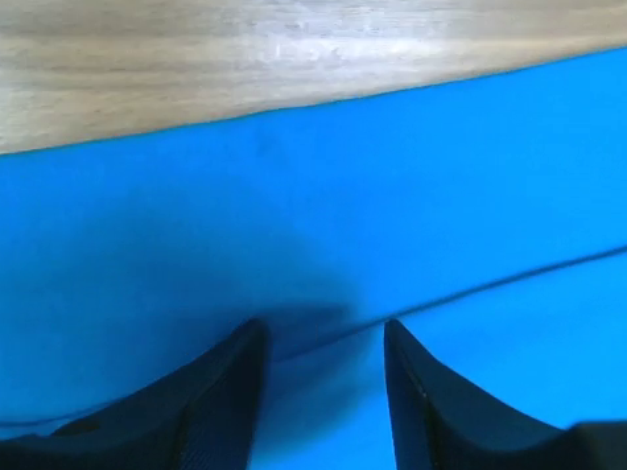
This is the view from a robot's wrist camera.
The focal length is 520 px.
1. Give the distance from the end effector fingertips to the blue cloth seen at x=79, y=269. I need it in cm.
6.5 cm
